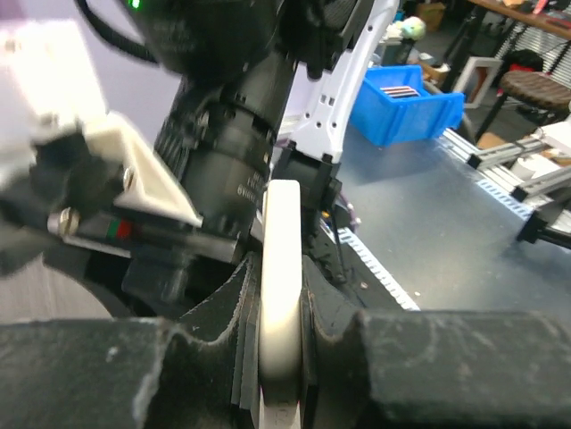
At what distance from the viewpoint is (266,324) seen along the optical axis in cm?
9.5

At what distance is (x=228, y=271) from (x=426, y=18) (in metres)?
5.041

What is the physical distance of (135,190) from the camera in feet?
0.337

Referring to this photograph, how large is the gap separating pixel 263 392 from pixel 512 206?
2.395ft

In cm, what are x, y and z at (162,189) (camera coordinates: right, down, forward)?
(-3.9, -0.8, 11.0)

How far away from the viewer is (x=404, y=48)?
311.1 cm

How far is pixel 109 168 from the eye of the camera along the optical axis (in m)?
0.087

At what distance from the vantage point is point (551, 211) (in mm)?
569

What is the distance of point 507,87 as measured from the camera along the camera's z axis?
1.661 m

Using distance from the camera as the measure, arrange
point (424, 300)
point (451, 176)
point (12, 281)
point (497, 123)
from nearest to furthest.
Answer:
point (12, 281) < point (424, 300) < point (451, 176) < point (497, 123)

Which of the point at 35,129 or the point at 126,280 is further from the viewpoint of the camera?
the point at 126,280

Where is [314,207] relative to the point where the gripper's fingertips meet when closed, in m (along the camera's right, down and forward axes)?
(0.039, -0.029, 0.298)

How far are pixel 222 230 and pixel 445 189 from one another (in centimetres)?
65.0

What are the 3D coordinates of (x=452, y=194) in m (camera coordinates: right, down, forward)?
(0.322, -0.043, 0.675)

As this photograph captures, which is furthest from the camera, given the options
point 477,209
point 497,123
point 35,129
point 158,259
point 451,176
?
point 497,123

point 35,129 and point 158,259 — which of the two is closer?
point 35,129

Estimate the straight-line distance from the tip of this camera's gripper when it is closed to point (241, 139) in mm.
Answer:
56

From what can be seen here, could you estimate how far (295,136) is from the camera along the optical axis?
42.4 cm

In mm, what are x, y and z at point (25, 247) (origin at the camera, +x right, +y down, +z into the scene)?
(-57, 7, 76)

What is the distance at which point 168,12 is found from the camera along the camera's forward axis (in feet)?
0.352

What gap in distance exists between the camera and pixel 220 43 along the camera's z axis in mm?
124

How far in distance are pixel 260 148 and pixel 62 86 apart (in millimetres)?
98

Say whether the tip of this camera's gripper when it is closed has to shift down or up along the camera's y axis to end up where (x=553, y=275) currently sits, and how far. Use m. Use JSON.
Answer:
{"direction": "down", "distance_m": 0.076}

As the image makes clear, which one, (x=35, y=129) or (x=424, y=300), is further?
(x=424, y=300)

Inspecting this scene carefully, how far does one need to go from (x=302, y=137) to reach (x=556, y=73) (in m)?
3.958

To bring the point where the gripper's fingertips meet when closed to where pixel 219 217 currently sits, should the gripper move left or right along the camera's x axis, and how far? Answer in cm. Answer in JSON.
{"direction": "left", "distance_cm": 2.2}

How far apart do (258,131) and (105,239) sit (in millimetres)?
81
